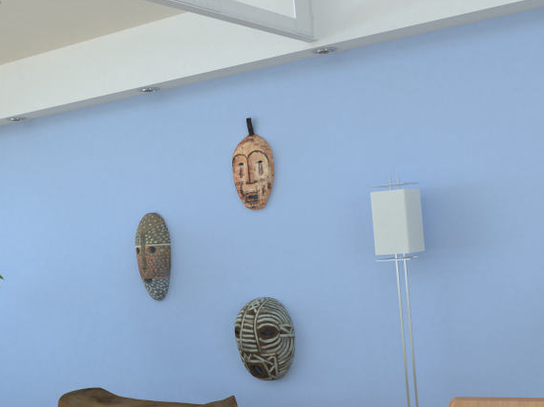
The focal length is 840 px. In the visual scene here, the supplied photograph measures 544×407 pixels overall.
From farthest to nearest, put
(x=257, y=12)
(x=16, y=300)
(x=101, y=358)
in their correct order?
(x=16, y=300), (x=101, y=358), (x=257, y=12)

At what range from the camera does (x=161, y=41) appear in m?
4.78

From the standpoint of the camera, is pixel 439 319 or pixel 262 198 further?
pixel 262 198

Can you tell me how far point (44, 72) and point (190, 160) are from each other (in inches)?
46.8

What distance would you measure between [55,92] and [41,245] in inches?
42.8

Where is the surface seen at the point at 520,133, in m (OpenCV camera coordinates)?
(1.13, -0.32, 3.86)

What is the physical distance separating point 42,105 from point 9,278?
1.33 meters

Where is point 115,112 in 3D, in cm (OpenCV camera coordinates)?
(-98, -57, 527)

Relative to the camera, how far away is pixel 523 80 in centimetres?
385

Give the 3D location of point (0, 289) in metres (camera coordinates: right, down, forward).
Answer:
(-1.94, 0.61, 5.94)

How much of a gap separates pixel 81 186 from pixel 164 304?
100 cm

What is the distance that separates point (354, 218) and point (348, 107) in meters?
0.57

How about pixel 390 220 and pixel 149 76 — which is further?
pixel 149 76

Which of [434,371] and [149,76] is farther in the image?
[149,76]

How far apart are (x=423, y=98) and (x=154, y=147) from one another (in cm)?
175

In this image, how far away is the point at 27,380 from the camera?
19.0ft

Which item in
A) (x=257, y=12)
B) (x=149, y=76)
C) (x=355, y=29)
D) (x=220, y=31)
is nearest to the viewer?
(x=257, y=12)

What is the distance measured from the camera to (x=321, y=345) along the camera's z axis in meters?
4.47

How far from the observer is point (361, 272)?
14.2ft

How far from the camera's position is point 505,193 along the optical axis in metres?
3.91

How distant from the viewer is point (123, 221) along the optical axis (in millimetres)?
5253

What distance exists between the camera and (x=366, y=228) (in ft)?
14.1

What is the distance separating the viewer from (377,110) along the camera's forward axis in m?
4.26
